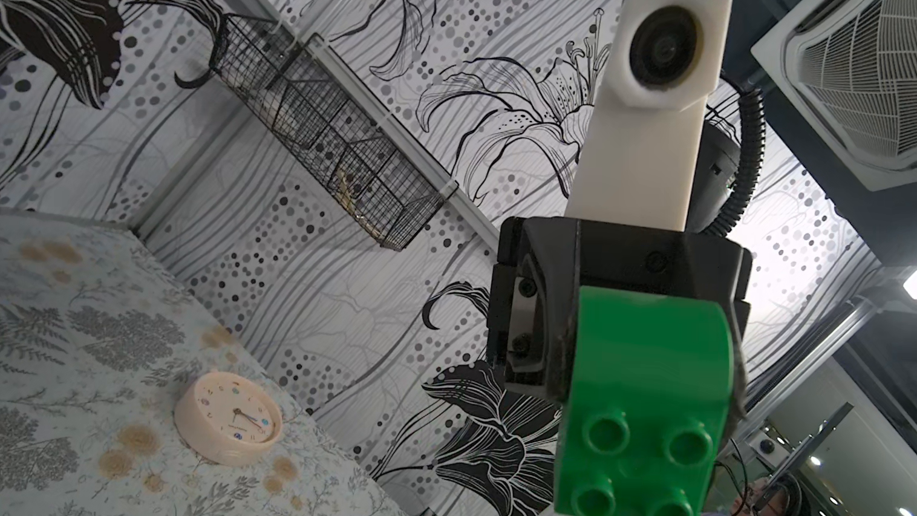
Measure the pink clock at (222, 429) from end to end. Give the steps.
Real size ~ 13.0 cm
Edge pixels: (206, 458), (250, 381)
Size in the image = sqrt((250 - 206)**2 + (458 - 381)**2) = 89 px
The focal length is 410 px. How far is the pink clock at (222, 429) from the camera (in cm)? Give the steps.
Depth = focal length * real size / size in the image = 410 * 13.0 / 89 = 59.9 cm
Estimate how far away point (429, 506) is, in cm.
87.2
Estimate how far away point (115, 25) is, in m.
0.52
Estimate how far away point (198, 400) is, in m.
0.53
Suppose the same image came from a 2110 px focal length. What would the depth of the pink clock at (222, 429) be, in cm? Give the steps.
Depth = focal length * real size / size in the image = 2110 * 13.0 / 89 = 308.2 cm
